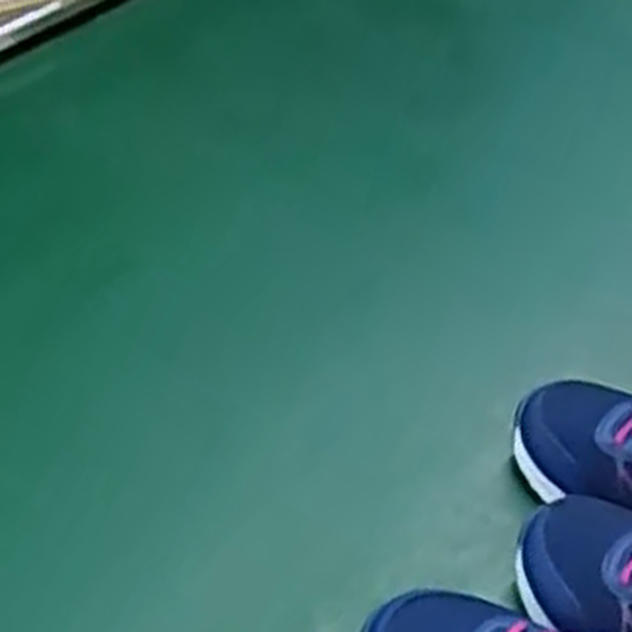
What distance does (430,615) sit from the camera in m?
0.504

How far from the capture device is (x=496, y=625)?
1.610 ft

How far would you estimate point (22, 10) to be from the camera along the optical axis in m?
0.886

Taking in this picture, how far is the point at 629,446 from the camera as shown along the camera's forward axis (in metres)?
0.554

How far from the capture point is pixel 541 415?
0.587 meters

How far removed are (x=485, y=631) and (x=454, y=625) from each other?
0.017 m

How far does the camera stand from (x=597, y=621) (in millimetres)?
506

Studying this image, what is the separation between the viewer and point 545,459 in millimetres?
585

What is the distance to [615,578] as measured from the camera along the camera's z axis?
1.683 ft

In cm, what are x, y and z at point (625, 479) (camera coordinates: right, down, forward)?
(14.2, 7.5, 55.1)

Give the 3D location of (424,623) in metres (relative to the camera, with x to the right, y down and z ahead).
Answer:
(0.045, 0.128, 0.501)

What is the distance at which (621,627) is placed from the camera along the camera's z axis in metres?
0.500

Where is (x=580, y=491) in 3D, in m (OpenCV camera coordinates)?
(0.125, 0.083, 0.569)

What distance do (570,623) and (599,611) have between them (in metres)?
0.017
